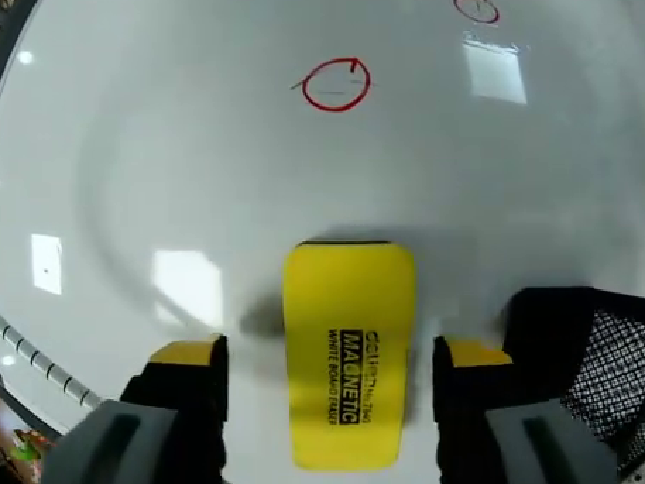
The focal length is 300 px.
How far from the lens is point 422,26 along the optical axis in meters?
0.128

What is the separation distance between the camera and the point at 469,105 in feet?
0.425

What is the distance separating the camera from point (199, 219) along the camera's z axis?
13.4 centimetres

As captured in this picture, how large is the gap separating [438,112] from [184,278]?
0.496 feet

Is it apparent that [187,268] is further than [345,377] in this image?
Yes

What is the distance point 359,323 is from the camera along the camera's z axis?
109mm

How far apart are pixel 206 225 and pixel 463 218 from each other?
0.123 metres

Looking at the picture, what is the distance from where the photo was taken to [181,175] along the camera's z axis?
134 mm

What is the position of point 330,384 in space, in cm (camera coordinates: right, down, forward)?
(0.3, 5.7, 11.0)

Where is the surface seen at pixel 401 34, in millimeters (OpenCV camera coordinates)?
(43, -111, 128)

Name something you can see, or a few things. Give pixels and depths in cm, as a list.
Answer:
- eraser (347, 354): 10.9 cm

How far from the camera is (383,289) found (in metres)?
0.108

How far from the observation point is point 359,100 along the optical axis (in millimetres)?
131

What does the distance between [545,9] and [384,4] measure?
0.141m

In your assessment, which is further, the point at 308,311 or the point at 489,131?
the point at 489,131

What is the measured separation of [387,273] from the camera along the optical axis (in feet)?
0.351

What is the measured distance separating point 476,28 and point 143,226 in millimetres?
222
